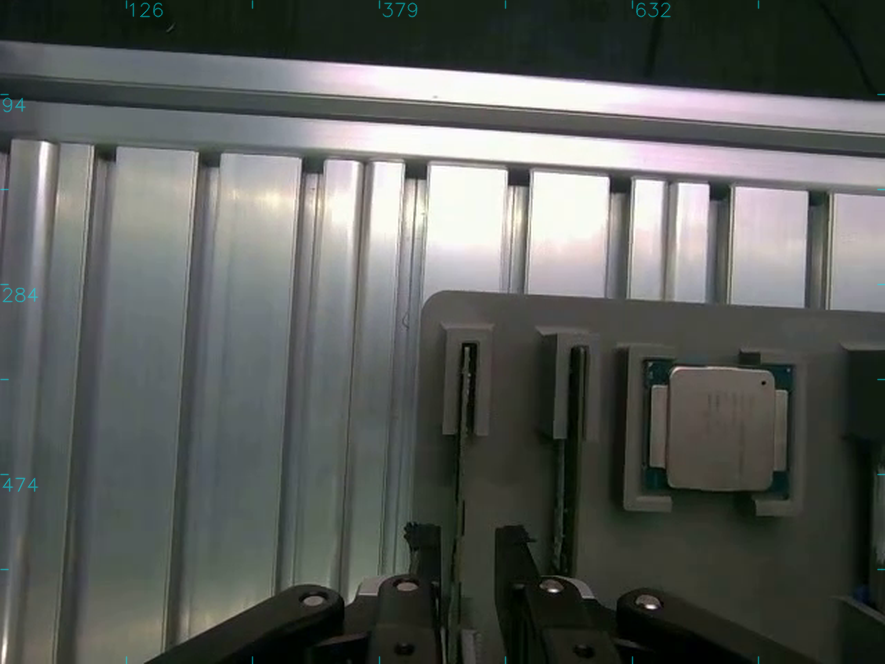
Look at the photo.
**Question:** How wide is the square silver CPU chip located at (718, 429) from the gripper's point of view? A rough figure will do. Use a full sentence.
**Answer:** The square silver CPU chip located at (718, 429) has a width of 37 mm.

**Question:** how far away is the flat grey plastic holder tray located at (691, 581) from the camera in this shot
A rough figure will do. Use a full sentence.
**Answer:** The depth at the flat grey plastic holder tray located at (691, 581) is 199 mm.

